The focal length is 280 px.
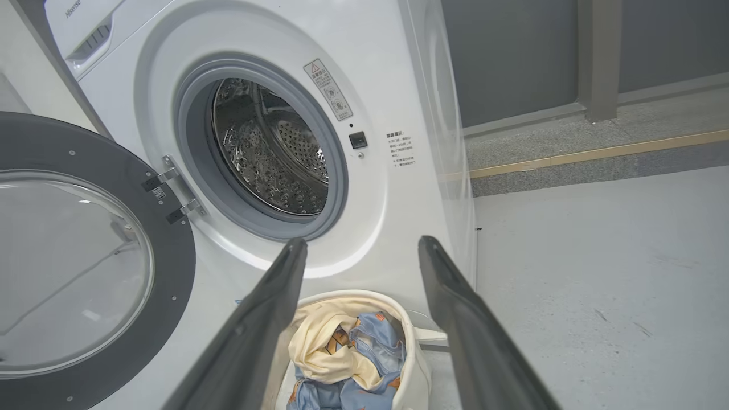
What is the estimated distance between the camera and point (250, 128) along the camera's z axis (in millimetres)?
699

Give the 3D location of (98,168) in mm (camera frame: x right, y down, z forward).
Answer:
(-420, -57, 433)

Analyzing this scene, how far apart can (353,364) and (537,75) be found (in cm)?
114.6

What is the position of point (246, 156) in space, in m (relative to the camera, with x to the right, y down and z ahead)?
(-0.267, -0.109, 0.646)

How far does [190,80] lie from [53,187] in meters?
0.252

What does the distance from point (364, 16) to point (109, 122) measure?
514mm

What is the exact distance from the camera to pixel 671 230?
65.0 centimetres

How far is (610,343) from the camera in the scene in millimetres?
493

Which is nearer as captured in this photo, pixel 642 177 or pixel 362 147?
pixel 362 147

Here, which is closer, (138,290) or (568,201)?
(138,290)

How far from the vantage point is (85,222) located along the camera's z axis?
422 mm

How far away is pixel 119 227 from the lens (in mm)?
456

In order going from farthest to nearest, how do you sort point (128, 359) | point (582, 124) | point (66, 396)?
point (582, 124)
point (128, 359)
point (66, 396)

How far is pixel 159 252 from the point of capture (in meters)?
0.510

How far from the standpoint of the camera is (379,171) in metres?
0.409

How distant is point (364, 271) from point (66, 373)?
1.594 feet

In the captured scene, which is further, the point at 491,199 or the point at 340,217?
the point at 491,199

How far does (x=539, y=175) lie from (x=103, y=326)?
3.824 ft

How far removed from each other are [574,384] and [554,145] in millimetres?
745

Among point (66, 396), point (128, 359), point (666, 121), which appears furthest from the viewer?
point (666, 121)

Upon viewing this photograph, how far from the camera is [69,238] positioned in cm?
40.9

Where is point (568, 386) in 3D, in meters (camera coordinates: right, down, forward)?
(0.352, 0.311, 0.460)

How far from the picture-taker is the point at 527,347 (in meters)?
0.538
